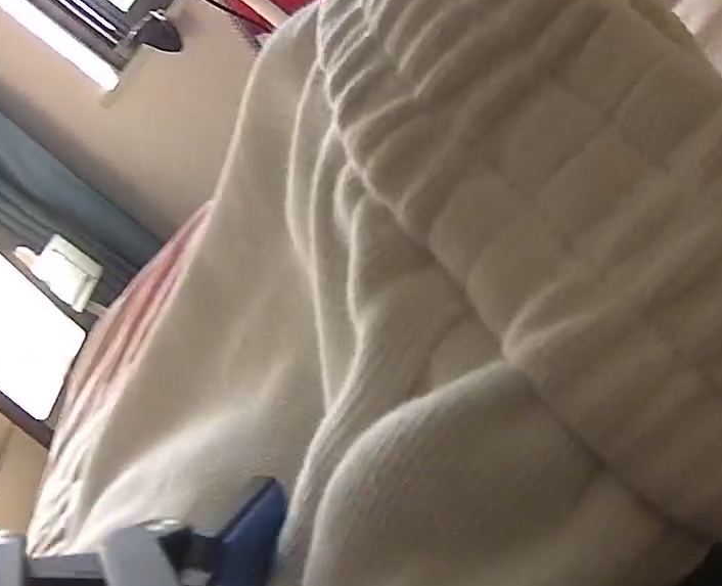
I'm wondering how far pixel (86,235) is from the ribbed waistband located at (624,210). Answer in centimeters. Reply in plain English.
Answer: Measured point to point, the ribbed waistband located at (624,210) and pixel (86,235) are 211.1 cm apart.
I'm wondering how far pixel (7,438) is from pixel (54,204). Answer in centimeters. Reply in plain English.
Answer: Measured point to point, pixel (54,204) and pixel (7,438) are 78.0 cm apart.
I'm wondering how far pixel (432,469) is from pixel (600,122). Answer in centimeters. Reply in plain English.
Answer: Measured point to point, pixel (600,122) and pixel (432,469) are 4.8 cm apart.
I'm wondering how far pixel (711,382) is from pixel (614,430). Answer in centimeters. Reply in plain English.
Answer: Measured point to point, pixel (614,430) and pixel (711,382) are 1.3 cm apart.
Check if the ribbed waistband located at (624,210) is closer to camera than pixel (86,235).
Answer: yes
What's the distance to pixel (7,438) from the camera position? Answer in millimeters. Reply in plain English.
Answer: Pixel (7,438) has a depth from the camera of 1452 mm.
